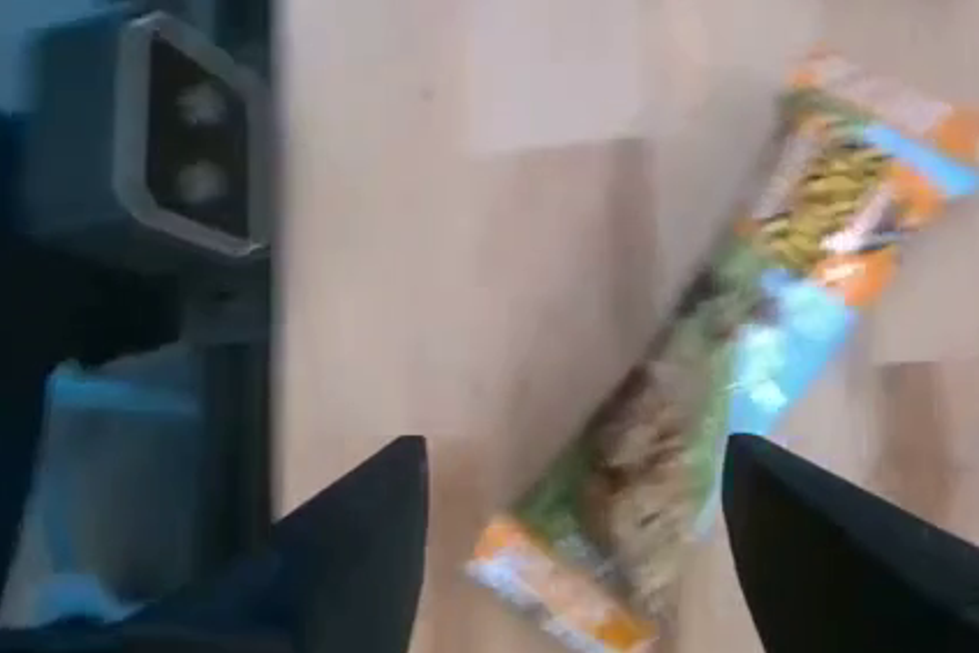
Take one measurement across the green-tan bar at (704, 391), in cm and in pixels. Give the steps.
Actual size ~ 14.2 cm
Edges: (540, 628), (914, 90)
Size in pixels = sqrt((914 - 540)**2 + (628 - 90)**2) = 655 px
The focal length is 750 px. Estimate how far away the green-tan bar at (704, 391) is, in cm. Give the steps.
Depth = focal length * actual size / size in pixels = 750 * 14.2 / 655 = 16.3 cm
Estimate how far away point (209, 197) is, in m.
0.166
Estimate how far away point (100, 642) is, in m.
0.037
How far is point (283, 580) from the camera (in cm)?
6.6
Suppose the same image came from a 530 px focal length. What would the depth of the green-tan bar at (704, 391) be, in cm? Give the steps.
Depth = focal length * actual size / size in pixels = 530 * 14.2 / 655 = 11.5 cm
